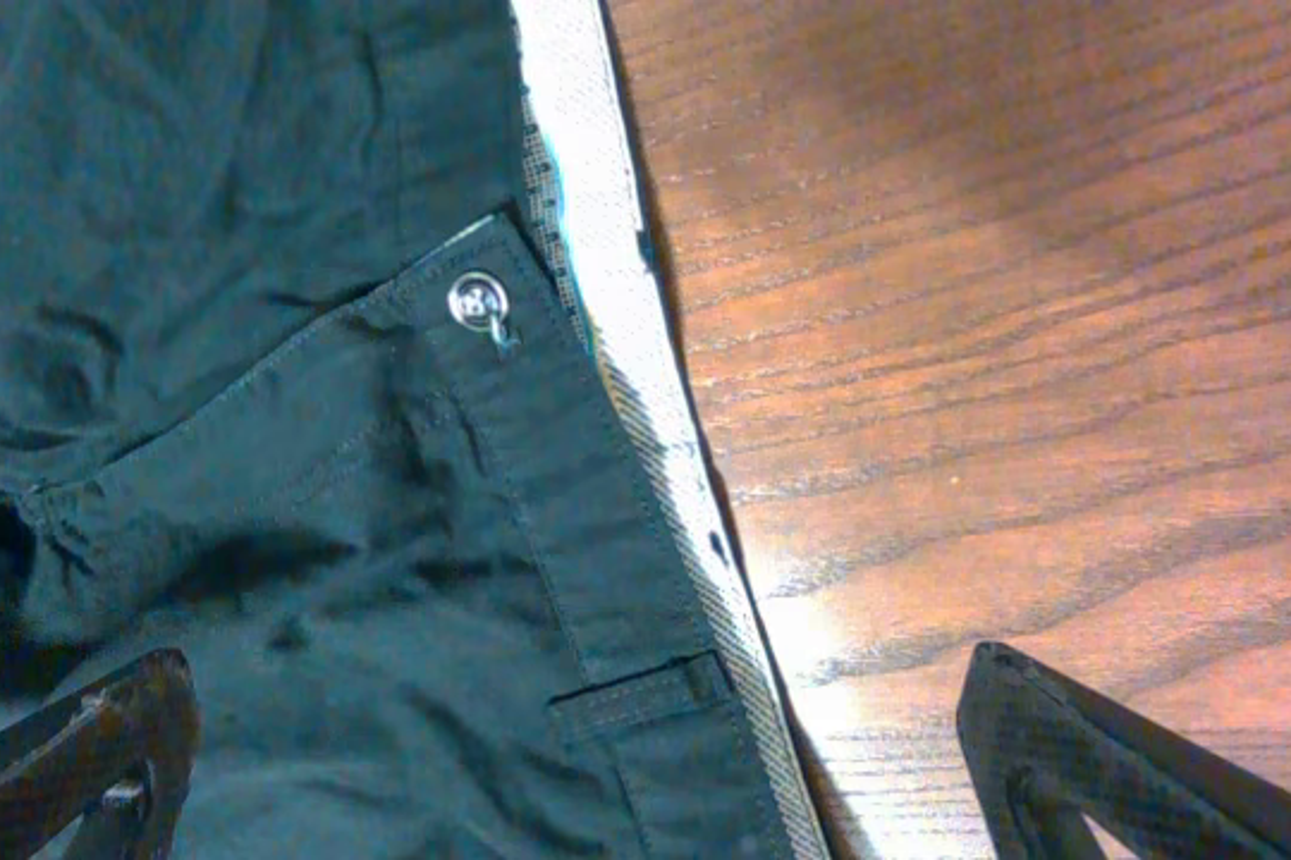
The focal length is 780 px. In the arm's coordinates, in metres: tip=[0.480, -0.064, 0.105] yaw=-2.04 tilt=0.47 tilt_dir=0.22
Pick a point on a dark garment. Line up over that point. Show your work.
Dark garment: pixel (182, 440)
Where the gripper would land: (706, 534)
Gap right in the picture ≈ -0.160 m
Gap up in the picture ≈ 0.020 m
Picture right, in the arm's axes = (cos(yaw), sin(yaw)) = (cos(-2.04), sin(-2.04)) = (-0.452, -0.892)
Picture up, in the arm's axes = (-sin(yaw), cos(yaw)) = (0.892, -0.452)
Move = gap right · picture right + gap up · picture up = -0.160 · (-0.452, -0.892) + 0.020 · (0.892, -0.452) = (0.090, 0.134) m
New position = tip + move = (0.480, -0.064) + (0.090, 0.134) = (0.570, 0.070) m
Distance to move = √(0.090² + 0.134²) = 0.161 m
Lined up to begin with (within 0.02 m)? 0.161 ≥ 0.02, so no
